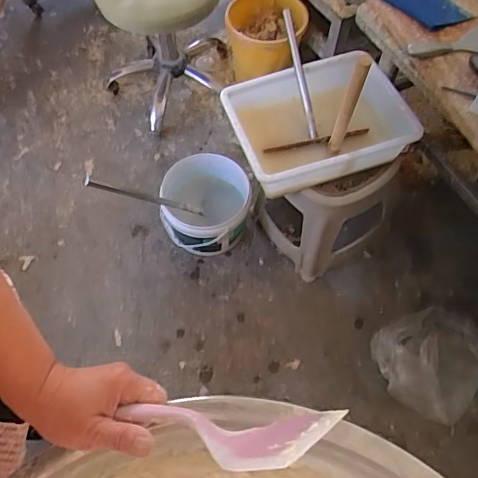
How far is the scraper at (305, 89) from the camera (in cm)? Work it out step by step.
Opposite edges: (287, 8), (287, 150)
Physical size ≈ 31.4 cm
Size in pixels = 150 - 8 = 142 px
Focal length ≈ 470 px
Depth = focal length * physical size / size in pixels = 470 * 31.4 / 142 = 103.9 cm
